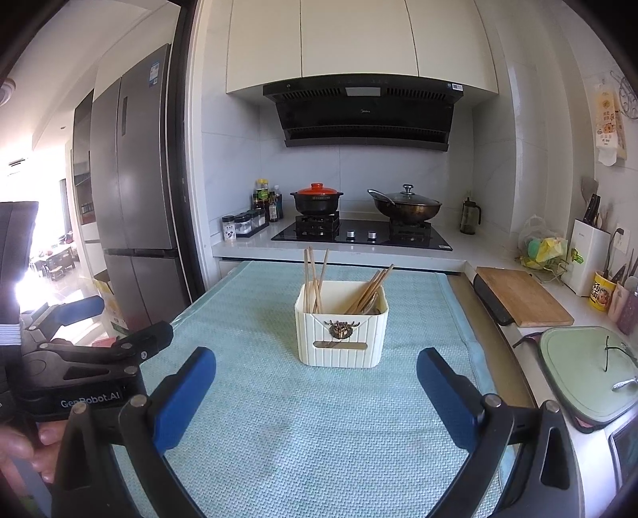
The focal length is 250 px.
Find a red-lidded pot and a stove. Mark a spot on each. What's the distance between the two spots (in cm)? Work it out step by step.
Red-lidded pot: pixel (317, 197), depth ~ 105.5 cm
Stove: pixel (361, 235), depth ~ 104.4 cm
Offset across the image ~ 25.7 cm
Depth offset = 105.5 - 104.4 = 1.1 cm
Straight-line distance = sqrt(offset across the image**2 + depth offset**2) = sqrt(25.7**2 + 1.1**2) = 25.7 cm
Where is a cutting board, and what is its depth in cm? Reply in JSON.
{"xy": [522, 297], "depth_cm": 47.4}
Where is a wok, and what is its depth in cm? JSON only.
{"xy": [407, 205], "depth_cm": 91.8}
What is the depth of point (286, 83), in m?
0.829
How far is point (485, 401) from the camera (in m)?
0.067
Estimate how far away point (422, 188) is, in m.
1.221
